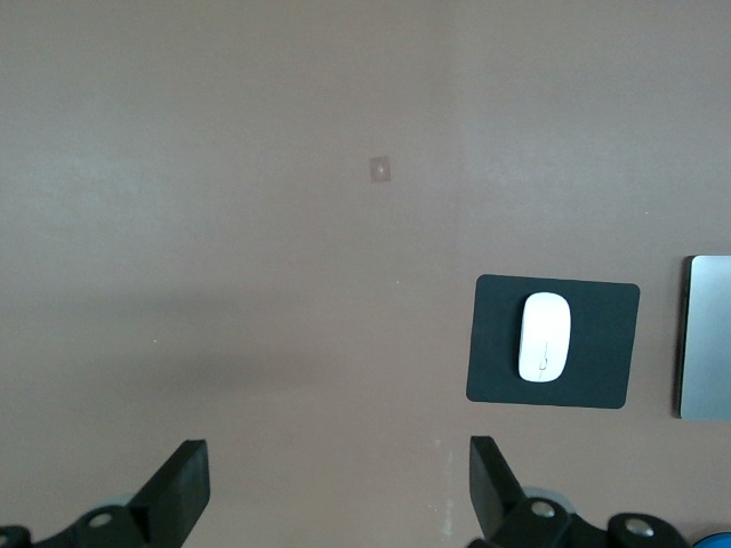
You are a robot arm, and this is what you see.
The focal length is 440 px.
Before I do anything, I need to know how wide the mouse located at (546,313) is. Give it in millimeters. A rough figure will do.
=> Approx. 60 millimetres
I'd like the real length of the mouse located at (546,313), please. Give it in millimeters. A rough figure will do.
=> Approx. 110 millimetres
